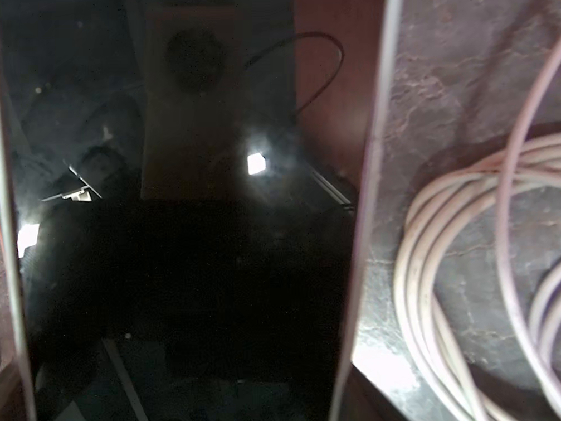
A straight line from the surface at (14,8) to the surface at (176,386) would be 86 mm long.
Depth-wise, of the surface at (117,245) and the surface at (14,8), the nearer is the surface at (14,8).
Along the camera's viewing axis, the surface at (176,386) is 92 mm out.
